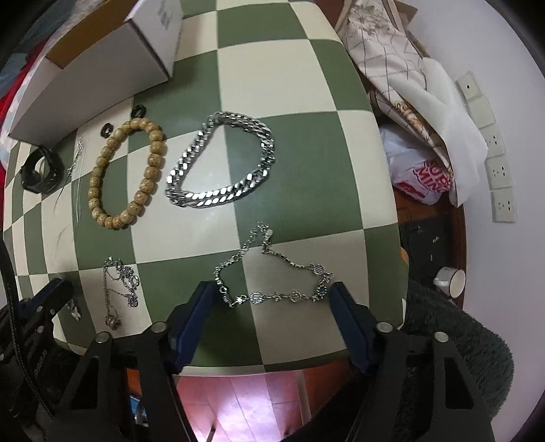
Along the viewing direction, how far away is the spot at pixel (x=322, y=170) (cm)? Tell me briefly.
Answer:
About 12.2 cm.
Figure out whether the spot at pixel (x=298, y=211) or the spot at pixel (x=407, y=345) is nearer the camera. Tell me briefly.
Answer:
The nearer one is the spot at pixel (x=407, y=345).
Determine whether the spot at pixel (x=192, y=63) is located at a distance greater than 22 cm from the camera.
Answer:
No
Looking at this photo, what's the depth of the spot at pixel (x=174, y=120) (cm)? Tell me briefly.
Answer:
About 12.1 cm from the camera.
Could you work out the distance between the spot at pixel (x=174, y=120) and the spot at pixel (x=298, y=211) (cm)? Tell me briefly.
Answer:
~10.7 cm
